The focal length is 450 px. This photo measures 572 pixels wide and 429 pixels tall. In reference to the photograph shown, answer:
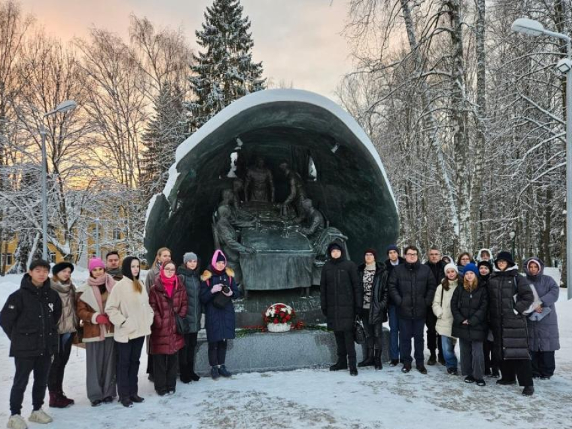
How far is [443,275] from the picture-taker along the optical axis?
5.97 meters

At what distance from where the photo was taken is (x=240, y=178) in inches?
306

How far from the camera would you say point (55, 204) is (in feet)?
59.5

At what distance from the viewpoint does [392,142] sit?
2044cm

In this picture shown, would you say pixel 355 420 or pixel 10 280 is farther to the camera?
pixel 10 280

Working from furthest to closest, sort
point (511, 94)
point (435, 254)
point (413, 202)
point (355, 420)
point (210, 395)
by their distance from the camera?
point (413, 202) > point (511, 94) > point (435, 254) > point (210, 395) > point (355, 420)

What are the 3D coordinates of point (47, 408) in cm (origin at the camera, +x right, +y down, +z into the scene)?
(-233, 190, 435)

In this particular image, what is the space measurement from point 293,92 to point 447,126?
6893 mm

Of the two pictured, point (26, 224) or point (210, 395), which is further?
point (26, 224)

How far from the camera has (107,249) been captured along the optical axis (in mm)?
25672

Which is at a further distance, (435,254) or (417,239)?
(417,239)

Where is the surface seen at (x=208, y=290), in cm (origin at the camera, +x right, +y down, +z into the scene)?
(-91, 90, 526)

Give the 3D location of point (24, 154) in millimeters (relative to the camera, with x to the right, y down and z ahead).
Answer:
(-10723, -2445, 18218)

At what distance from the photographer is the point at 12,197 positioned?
17.2 metres

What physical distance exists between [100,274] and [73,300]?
35cm

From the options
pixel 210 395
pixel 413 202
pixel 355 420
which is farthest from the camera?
pixel 413 202

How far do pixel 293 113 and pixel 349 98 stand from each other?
18.3m

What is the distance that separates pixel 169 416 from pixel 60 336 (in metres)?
1.33

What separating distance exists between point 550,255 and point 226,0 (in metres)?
22.4

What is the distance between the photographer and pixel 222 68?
2274 cm

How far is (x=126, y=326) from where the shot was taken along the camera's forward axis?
4.38 metres

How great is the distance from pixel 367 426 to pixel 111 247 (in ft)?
67.3

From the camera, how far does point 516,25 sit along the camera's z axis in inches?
335
